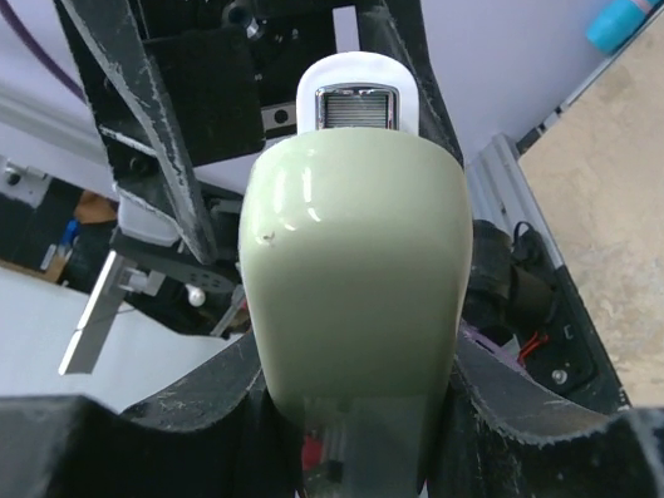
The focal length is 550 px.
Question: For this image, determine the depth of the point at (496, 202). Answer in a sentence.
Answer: Relative to the camera, the point at (496, 202) sits at a depth of 711 mm.

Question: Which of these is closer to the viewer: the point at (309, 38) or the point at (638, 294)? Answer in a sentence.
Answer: Of the two, the point at (309, 38) and the point at (638, 294), the one nearest the camera is the point at (309, 38).

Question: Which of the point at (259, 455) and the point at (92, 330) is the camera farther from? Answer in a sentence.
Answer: Given the point at (259, 455) and the point at (92, 330), the farther one from the lens is the point at (92, 330).

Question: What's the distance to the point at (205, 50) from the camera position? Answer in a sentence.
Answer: The camera is separated from the point at (205, 50) by 201 mm.

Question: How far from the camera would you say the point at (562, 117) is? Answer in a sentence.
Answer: The distance from the camera to the point at (562, 117) is 662 mm.

